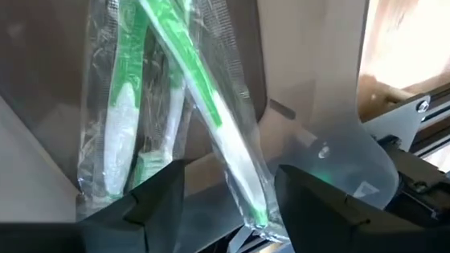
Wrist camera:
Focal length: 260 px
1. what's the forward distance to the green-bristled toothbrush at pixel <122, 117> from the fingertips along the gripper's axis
1.7 centimetres
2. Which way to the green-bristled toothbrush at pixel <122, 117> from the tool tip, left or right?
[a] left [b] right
a
